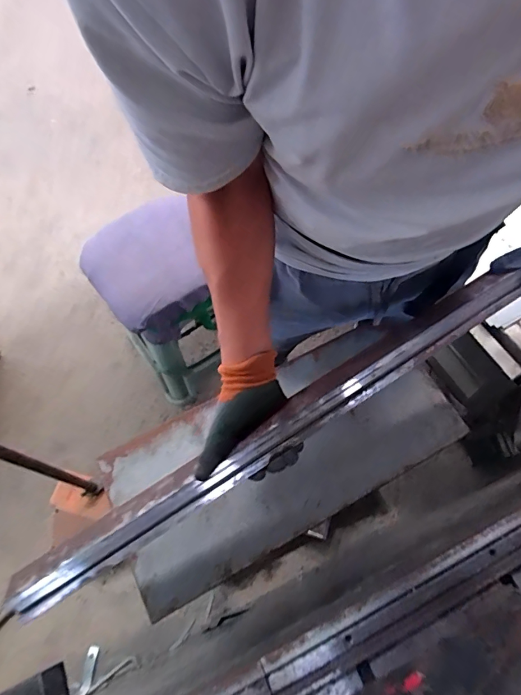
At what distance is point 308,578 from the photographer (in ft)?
3.895

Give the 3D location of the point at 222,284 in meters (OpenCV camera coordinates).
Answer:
(-0.043, -0.071, 0.472)

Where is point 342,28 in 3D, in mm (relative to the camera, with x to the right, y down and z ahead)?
(35, -137, 176)

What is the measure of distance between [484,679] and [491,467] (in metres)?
1.244

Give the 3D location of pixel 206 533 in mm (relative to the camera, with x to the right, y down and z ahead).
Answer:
(-79, 273, 623)

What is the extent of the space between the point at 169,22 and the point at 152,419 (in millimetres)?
1339

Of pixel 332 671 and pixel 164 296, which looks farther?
pixel 164 296

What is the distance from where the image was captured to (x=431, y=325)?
0.545 meters

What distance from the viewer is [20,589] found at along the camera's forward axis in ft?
1.590

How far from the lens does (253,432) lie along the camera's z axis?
53.5 centimetres

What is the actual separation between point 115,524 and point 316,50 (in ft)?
1.686

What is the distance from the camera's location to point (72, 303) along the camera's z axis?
65.77 inches

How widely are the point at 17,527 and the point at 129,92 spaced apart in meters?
1.451

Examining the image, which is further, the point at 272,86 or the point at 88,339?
the point at 88,339

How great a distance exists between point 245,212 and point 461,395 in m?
0.937

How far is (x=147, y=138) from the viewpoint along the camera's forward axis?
265mm

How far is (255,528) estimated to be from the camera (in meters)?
0.620

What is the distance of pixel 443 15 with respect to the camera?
163 mm

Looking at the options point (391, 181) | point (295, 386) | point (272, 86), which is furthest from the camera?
point (295, 386)

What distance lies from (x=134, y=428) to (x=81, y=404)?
0.223 metres

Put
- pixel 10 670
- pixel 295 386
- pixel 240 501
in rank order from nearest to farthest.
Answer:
pixel 240 501
pixel 295 386
pixel 10 670

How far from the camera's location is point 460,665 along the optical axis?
221 mm

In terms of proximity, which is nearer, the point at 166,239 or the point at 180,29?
the point at 180,29
